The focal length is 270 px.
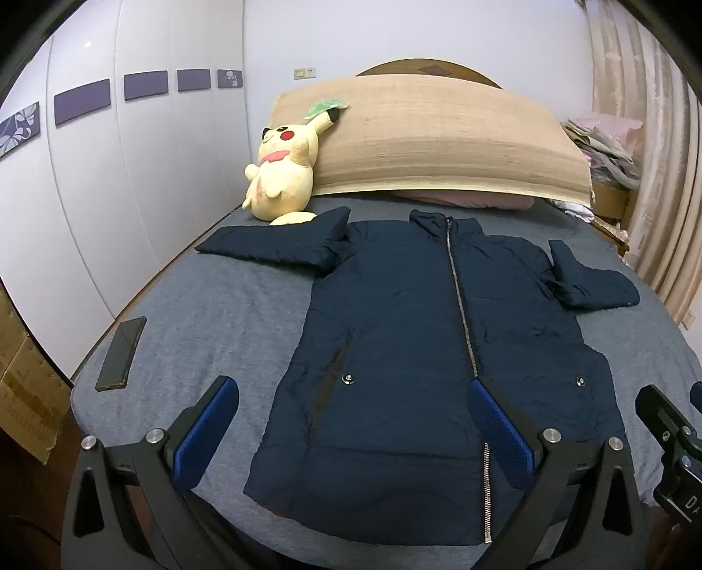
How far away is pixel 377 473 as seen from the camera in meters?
0.199

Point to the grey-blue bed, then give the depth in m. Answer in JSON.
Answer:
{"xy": [206, 316], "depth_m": 0.380}

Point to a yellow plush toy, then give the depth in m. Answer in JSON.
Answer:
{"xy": [281, 171], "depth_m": 0.607}

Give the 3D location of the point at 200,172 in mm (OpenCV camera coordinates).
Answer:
(-897, -779, 1284)

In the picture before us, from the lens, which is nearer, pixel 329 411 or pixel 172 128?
pixel 329 411

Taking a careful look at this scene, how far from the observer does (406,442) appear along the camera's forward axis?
8.71 inches

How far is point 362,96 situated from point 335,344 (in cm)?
84.5

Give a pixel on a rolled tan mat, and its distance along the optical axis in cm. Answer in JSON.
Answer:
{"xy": [439, 140], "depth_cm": 64.2}

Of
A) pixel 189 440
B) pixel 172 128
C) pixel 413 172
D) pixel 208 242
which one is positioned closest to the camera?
pixel 189 440

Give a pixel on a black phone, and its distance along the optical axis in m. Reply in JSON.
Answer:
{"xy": [122, 354], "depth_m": 0.310}

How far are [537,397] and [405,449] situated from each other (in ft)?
0.517

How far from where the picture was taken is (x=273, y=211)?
647mm

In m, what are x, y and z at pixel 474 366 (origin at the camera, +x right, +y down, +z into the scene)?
(0.138, 0.072, 0.272)

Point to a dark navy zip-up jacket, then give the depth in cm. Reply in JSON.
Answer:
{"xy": [417, 351], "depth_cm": 30.1}

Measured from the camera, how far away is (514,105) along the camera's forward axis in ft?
2.046

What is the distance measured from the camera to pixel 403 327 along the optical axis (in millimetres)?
335

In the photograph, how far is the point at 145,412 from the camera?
0.243 m

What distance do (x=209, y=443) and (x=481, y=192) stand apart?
2.931 ft

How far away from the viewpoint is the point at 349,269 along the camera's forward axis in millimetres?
447

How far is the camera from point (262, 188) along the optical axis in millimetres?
620

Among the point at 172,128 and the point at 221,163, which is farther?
the point at 221,163

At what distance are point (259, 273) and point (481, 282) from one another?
1.276ft
